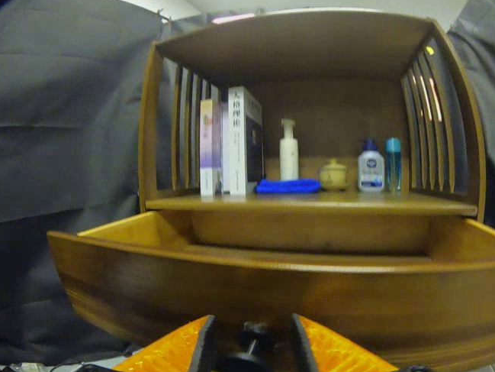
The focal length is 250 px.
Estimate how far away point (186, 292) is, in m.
0.172
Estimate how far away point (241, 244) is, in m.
0.495
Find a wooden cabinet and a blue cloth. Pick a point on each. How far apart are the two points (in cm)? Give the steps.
Wooden cabinet: at (311, 126), depth ~ 63.3 cm
Blue cloth: at (288, 186), depth ~ 52.2 cm
Difference in the image plane ~ 22.6 cm
Depth difference = 63.3 - 52.2 = 11.1 cm
Straight-line distance = sqrt(difference in the image plane**2 + depth difference**2) = sqrt(22.6**2 + 11.1**2) = 25.2 cm
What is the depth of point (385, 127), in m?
0.569
